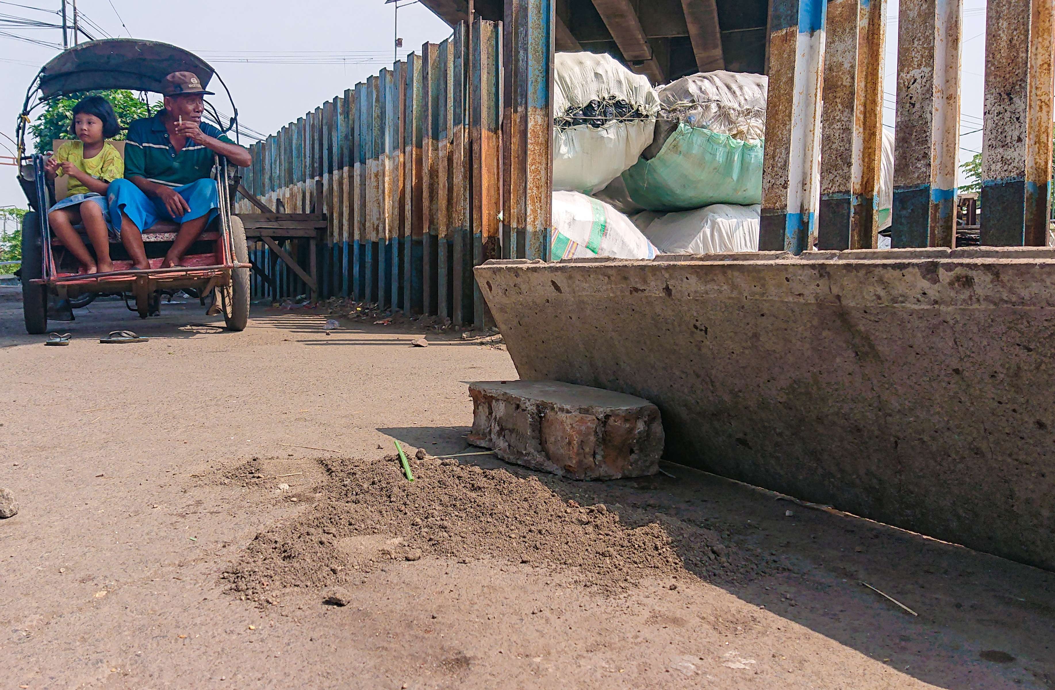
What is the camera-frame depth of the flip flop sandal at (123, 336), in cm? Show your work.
Edge pixels: (100, 338), (149, 338)
True size across the line of sight ≈ 38.3 cm
Apparent size = 149 − 100 = 49 px
Focal length ≈ 790 px
Depth = focal length × true size / apparent size = 790 × 38.3 / 49 = 617.5 cm
